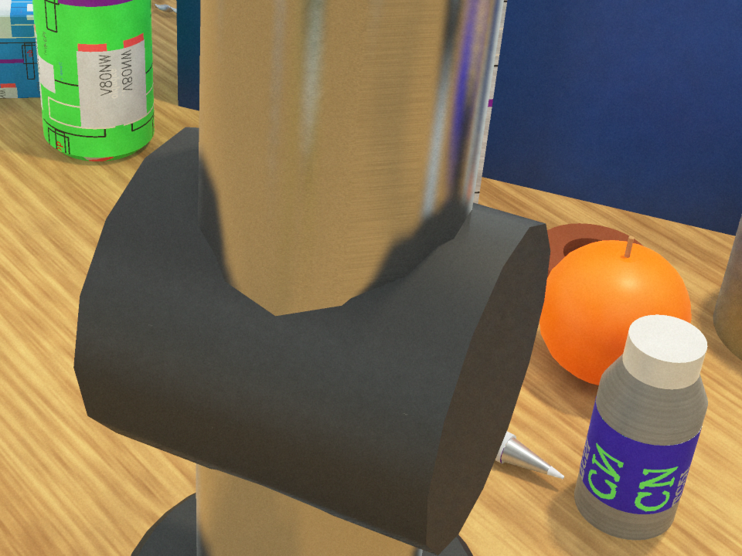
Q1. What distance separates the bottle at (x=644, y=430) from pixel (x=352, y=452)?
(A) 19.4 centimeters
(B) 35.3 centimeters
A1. A

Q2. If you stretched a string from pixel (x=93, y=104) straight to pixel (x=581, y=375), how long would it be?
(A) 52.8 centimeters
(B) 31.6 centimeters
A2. B

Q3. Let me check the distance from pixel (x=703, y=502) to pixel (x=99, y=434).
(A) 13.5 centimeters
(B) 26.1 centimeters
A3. B

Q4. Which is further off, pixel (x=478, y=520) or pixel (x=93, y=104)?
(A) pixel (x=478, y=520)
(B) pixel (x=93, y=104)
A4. B

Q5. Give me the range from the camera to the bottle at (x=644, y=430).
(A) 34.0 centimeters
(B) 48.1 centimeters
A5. B

